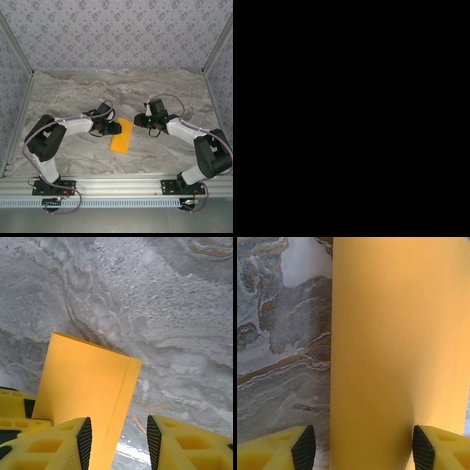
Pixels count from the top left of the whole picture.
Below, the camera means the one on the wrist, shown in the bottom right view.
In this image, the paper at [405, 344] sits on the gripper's right.
